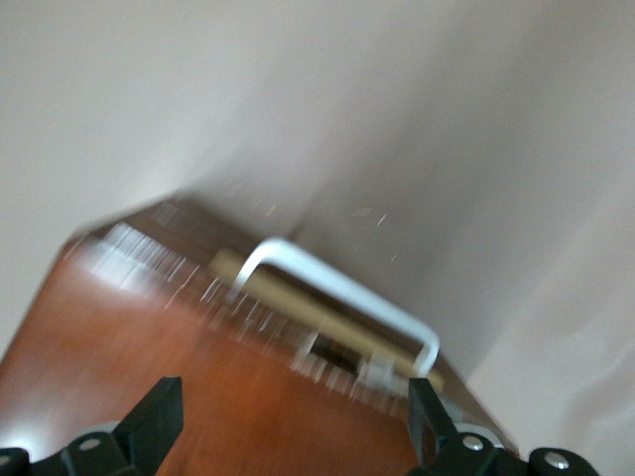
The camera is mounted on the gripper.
**Can you tell me how I should move the hand, sideways, vertically and forward or back, to get to the white handle near (279, 253) in cm? Number only. Positive means left and down and forward.**
1.8, -4.5, 10.7

